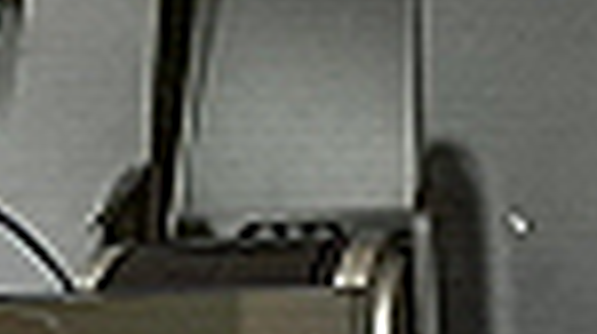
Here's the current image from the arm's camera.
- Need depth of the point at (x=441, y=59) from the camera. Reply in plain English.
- The camera sees the point at (x=441, y=59) at a depth of 41.8 cm.
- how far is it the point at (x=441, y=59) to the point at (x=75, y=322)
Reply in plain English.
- A string stretched from the point at (x=441, y=59) to the point at (x=75, y=322) would measure 28.3 cm.
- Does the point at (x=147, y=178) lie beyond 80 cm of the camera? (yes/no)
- No
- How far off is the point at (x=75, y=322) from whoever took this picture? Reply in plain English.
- From the look of it, the point at (x=75, y=322) is 19.8 cm from the camera.
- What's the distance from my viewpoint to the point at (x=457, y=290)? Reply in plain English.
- The scene depth at the point at (x=457, y=290) is 39.2 cm.
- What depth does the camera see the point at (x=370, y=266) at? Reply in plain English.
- From where the picture was taken, the point at (x=370, y=266) is about 33.8 cm away.
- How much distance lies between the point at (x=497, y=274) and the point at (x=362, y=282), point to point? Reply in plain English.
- The actual distance between the point at (x=497, y=274) and the point at (x=362, y=282) is close to 9.6 cm.
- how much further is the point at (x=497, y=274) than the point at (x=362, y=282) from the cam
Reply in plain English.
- Relative to the point at (x=362, y=282), the point at (x=497, y=274) is further back by 5.5 cm.
